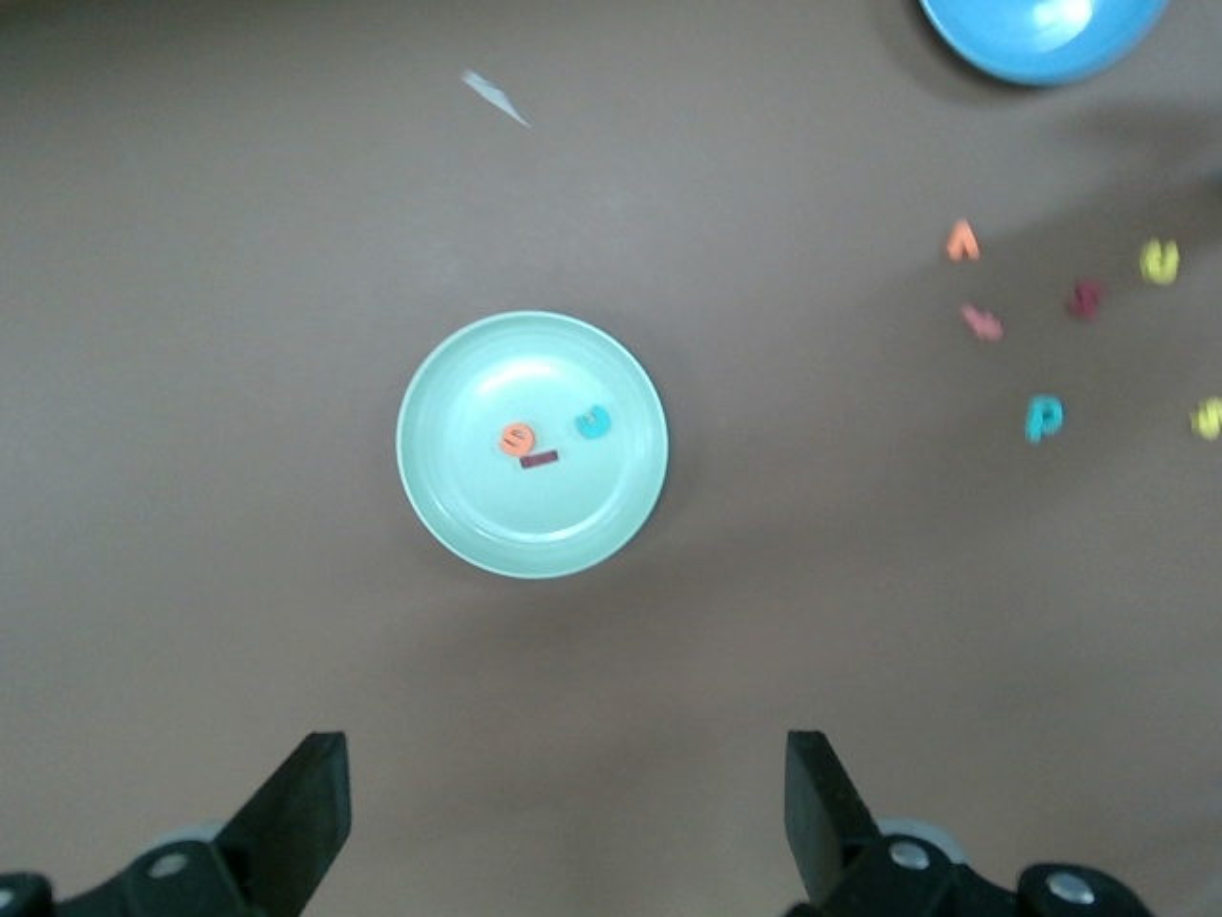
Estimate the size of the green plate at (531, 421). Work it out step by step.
Physical size: about 19.7 cm
Opposite edges: (398, 445), (667, 445)
Size in the image = 667 - 398 = 269 px
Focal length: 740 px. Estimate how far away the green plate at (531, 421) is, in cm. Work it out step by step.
Distance = focal length * physical size / size in the image = 740 * 19.7 / 269 = 54.2 cm
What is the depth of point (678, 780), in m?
0.61
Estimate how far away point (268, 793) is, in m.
0.12
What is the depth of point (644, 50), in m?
0.53
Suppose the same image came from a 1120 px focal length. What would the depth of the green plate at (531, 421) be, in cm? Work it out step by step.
Distance = focal length * physical size / size in the image = 1120 * 19.7 / 269 = 82.0 cm
